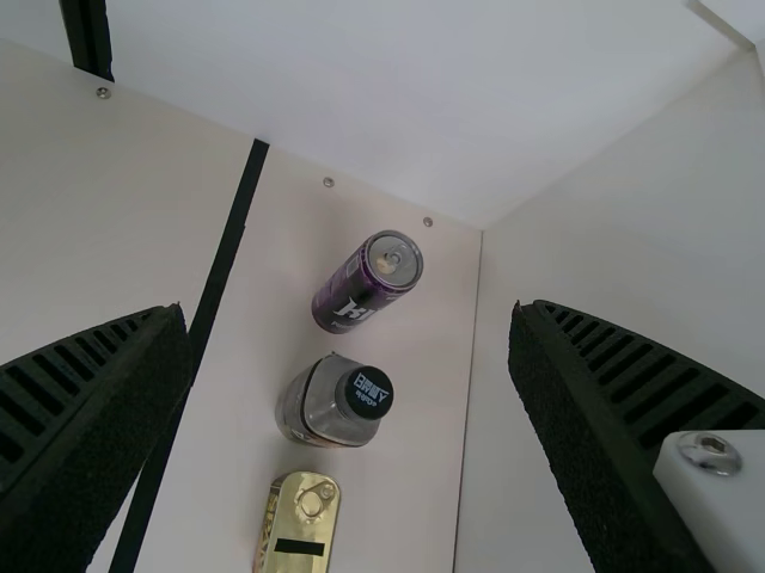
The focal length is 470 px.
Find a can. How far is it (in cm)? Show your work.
Position in the image: (365, 284)
Endpoints: (344, 263), (388, 304)
Size in pixels = √((388 - 344)² + (304 - 263)²) = 60 px
Actual size ≈ 5.3 cm
Distance from the camera = focal length × actual size / size in pixels = 470 × 5.3 / 60 = 41.5 cm
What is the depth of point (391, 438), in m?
0.502
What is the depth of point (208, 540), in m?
0.403
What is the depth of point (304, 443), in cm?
45.4
